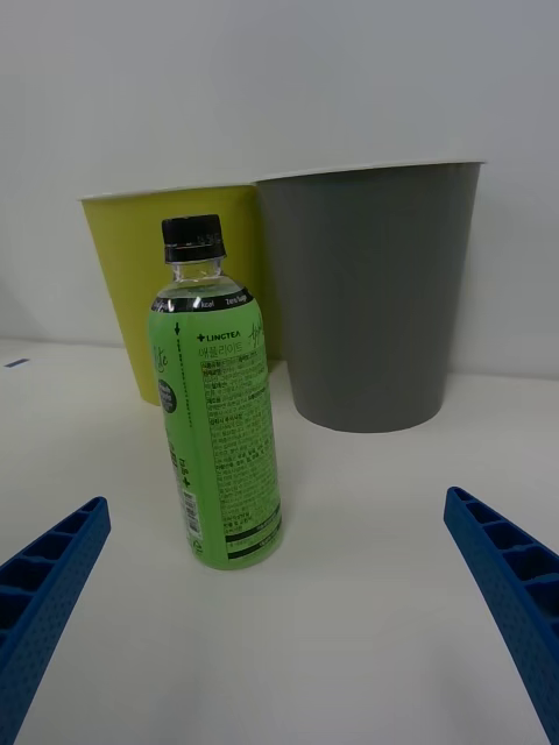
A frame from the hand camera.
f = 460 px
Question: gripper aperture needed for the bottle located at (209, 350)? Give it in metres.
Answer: Close to 0.060m.

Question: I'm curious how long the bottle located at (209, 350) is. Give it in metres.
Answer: It's 0.202m long.

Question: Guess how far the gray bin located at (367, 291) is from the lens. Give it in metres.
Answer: I'd estimate 0.373m.

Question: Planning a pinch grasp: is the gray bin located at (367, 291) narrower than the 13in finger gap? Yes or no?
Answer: yes

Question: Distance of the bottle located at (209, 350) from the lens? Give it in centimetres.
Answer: 22.7cm.

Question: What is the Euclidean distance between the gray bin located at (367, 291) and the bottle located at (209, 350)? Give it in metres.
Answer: It comes to 0.190m.

